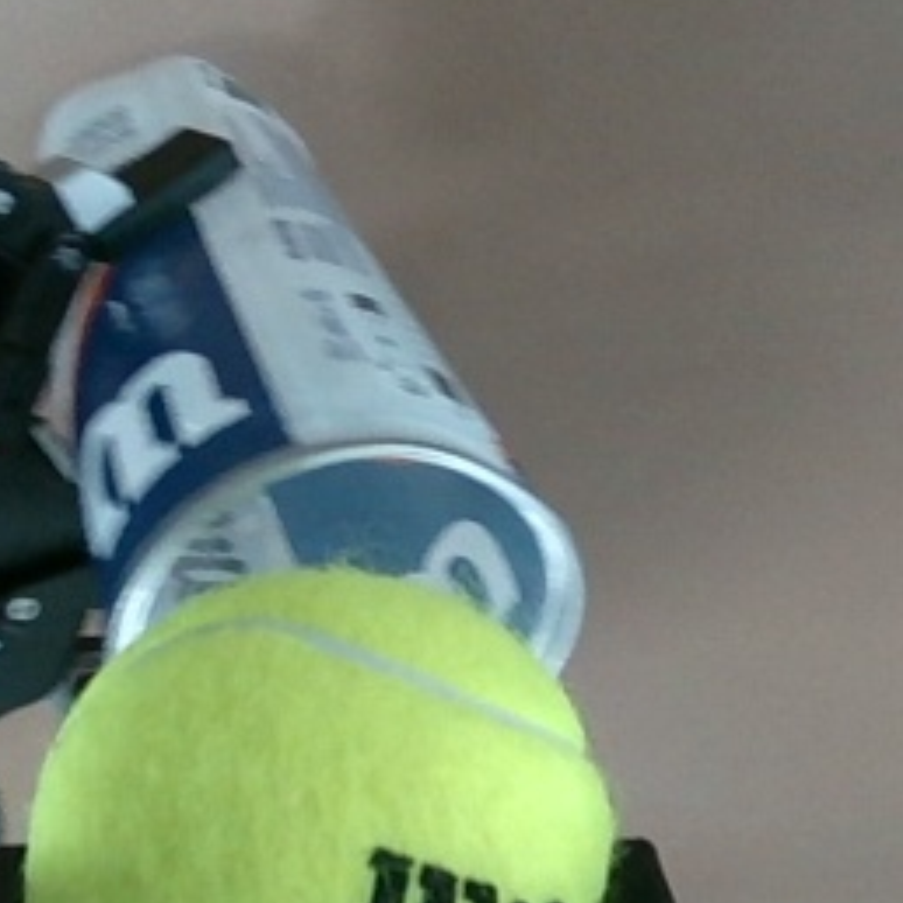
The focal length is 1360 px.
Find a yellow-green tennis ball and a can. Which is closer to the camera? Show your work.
Yellow-green tennis ball: pixel (320, 820), depth ≈ 12.5 cm
Can: pixel (267, 414), depth ≈ 20.9 cm
Compare the depths: 12.5 < 20.9
Closer to the camera: yellow-green tennis ball
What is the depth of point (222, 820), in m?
0.125
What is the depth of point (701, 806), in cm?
56.6
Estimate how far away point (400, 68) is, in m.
0.428
